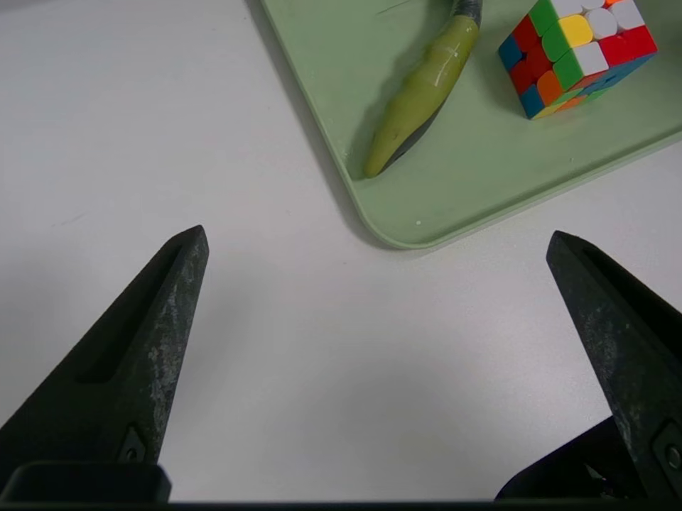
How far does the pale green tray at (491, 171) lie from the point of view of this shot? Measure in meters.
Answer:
around 0.295 m
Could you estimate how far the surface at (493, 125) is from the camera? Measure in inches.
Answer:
around 11.9 in
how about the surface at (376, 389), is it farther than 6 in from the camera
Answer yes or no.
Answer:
yes
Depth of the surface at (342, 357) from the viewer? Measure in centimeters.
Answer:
around 26.1 cm
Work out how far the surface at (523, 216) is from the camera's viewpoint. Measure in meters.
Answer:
around 0.297 m
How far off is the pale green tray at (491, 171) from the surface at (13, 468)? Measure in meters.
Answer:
around 0.286 m
